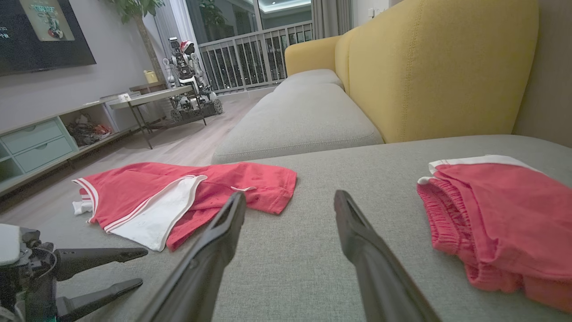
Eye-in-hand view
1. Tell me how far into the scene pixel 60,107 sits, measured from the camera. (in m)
Approximately 2.051 metres.
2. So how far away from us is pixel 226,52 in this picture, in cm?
Depth: 386.2 centimetres.
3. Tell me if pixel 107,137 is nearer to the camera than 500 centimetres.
yes
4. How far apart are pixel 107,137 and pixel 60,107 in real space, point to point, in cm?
Looks like 47.2 centimetres.
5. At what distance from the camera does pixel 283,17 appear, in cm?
351.0 centimetres, roughly.
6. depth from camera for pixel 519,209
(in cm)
Pixel 519,209 sits about 18.6 centimetres away.
